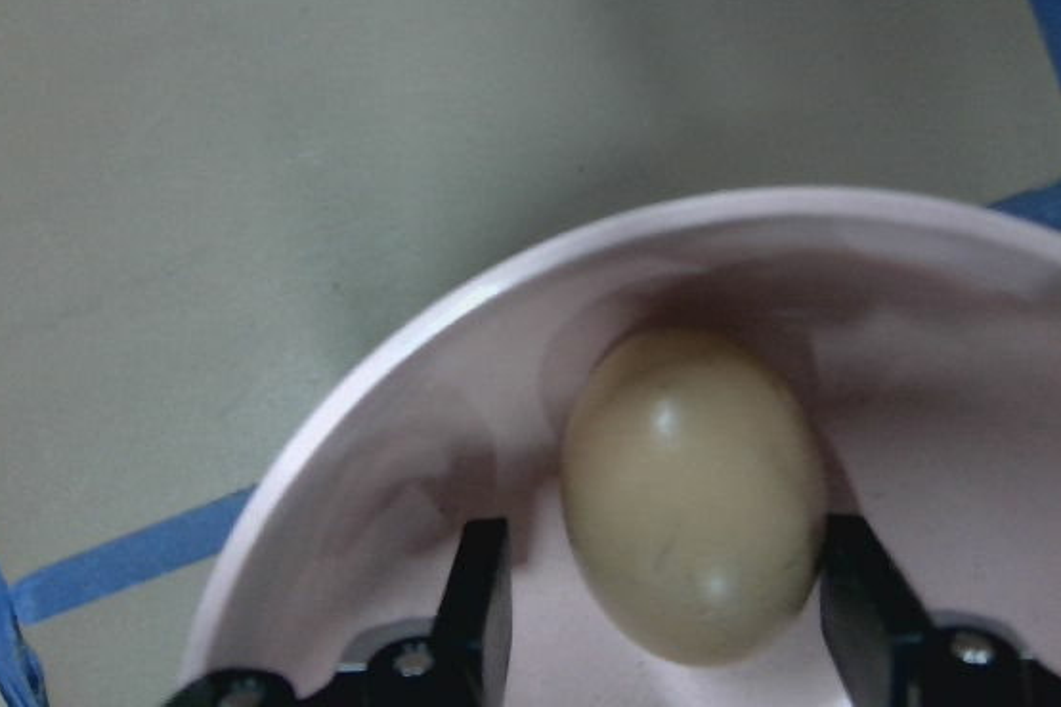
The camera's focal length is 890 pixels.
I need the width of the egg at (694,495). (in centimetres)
About 4.5 cm.

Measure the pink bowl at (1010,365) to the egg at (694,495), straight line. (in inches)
approx 2.6 in

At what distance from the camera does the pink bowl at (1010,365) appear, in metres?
The camera is 0.160 m from the pink bowl at (1010,365).

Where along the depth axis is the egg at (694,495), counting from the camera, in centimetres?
The depth is 14.0 cm.

